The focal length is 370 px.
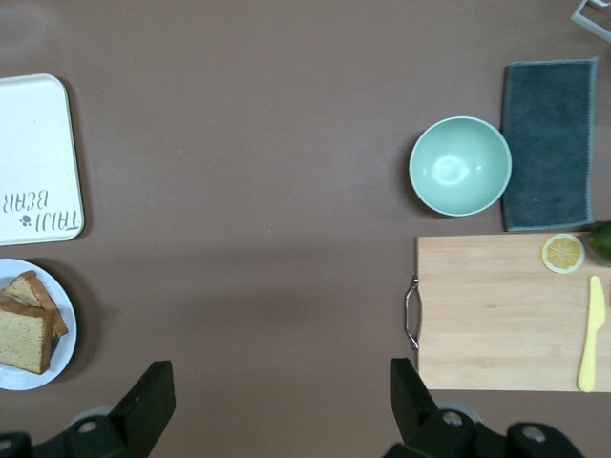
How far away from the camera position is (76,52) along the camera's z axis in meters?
0.58

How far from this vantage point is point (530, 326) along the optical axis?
1.773 ft

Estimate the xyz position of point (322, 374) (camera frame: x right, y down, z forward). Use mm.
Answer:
(23, 229, 586)

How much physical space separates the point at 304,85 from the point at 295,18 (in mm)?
99

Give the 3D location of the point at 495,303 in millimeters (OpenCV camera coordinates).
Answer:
(278, 109, 542)

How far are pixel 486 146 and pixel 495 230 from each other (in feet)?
0.42

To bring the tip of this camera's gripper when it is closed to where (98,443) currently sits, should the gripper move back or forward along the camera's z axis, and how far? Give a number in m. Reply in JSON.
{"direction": "back", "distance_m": 0.068}

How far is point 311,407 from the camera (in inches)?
23.32

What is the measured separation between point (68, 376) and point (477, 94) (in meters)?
0.80

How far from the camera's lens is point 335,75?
0.55m

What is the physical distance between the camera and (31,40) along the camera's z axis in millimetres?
584

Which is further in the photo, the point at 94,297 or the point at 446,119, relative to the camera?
the point at 94,297

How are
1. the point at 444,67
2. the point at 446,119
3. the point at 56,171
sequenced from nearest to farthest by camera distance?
the point at 446,119
the point at 444,67
the point at 56,171

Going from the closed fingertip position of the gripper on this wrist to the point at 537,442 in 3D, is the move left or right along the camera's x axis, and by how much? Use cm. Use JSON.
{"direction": "right", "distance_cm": 6.8}

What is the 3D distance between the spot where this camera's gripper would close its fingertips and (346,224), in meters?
0.41

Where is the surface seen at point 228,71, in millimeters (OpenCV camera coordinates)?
(-121, -244, 561)

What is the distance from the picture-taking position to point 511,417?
1.828ft

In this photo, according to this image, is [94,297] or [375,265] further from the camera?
[94,297]

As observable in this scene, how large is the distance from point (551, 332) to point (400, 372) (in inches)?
20.77

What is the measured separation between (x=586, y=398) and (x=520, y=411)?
9.6 cm

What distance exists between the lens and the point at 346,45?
21.40 inches

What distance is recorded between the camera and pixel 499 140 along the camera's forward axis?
19.29 inches

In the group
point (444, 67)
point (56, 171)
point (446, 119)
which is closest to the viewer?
point (446, 119)

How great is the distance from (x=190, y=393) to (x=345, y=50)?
597 millimetres

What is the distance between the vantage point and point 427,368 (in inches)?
21.98

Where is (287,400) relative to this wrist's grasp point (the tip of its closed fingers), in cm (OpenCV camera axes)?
(-2.1, 21.5, 43.1)

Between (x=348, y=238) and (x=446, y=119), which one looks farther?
(x=348, y=238)
